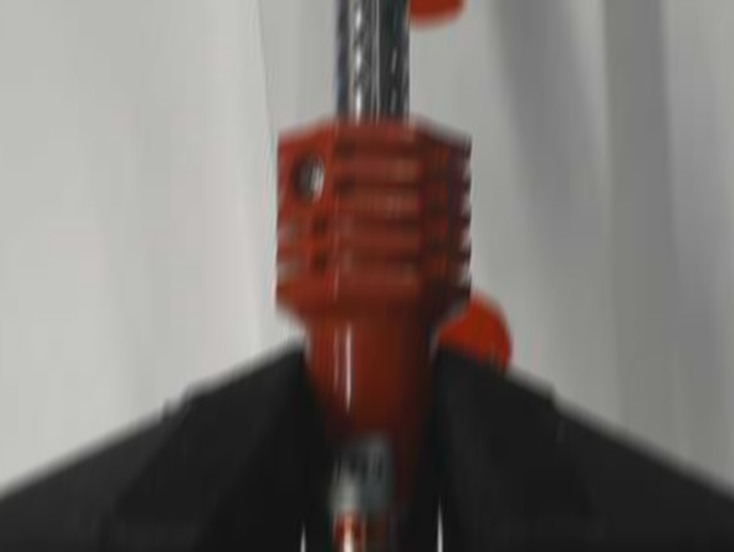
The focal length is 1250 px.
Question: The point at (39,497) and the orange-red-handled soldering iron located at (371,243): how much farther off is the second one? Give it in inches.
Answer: 2.0in

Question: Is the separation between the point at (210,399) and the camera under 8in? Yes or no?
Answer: yes

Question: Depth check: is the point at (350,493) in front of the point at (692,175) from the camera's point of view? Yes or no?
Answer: yes

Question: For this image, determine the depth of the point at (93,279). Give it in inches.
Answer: 8.7in

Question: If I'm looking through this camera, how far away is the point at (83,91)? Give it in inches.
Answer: 8.6in

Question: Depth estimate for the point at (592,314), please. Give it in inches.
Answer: 8.1in

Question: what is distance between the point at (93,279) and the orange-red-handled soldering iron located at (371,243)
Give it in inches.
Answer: 3.6in

